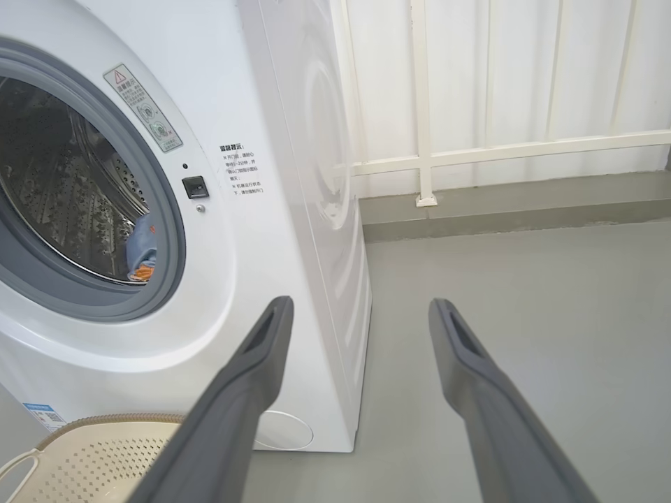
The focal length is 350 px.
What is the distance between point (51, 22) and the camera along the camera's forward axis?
0.950 ft

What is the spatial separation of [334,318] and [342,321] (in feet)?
0.179

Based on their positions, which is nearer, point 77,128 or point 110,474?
point 110,474

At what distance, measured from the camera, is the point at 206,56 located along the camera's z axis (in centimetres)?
27.2

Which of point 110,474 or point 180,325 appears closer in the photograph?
point 180,325

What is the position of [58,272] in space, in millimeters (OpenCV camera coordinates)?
(-410, 32, 513)

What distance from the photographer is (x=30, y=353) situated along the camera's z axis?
1.680ft

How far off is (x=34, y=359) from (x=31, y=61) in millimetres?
436

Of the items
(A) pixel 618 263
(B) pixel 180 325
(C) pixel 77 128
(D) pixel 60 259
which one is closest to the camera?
(B) pixel 180 325

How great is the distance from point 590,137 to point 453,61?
0.483 metres

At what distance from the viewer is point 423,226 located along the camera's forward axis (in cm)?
108.3

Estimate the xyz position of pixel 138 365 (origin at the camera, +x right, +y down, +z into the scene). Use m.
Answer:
(-0.281, 0.164, 0.498)

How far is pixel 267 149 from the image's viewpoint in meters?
0.303

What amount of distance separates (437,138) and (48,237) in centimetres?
101.4

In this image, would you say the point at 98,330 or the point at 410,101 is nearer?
the point at 98,330

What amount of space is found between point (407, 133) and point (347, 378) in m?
0.828

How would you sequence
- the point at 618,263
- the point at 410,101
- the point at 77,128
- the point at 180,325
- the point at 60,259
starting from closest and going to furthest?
the point at 180,325 < the point at 60,259 < the point at 77,128 < the point at 618,263 < the point at 410,101

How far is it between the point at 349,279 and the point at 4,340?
52.9 cm

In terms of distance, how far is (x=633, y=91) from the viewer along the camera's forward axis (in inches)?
36.86

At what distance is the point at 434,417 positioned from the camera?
1.873ft

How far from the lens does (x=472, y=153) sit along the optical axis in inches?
40.69

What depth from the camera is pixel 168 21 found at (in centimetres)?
26.2

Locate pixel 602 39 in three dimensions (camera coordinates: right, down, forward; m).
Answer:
(0.747, -0.594, 0.887)
